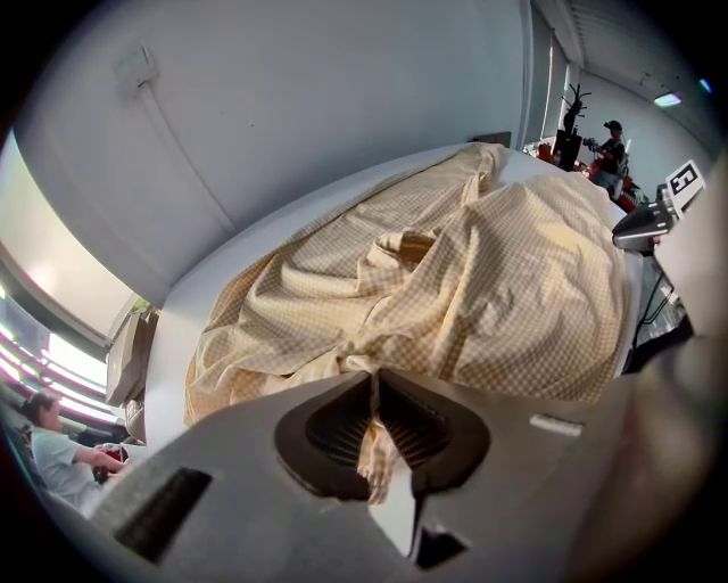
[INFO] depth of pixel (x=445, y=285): 15.0 cm.
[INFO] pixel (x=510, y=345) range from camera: 11.5 cm.
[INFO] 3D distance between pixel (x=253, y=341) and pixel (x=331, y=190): 35.3 cm.
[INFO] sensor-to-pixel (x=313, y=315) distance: 17.1 cm.
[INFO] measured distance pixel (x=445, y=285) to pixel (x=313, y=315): 13.3 cm.
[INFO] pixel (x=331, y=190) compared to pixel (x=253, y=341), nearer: Pixel (x=253, y=341).
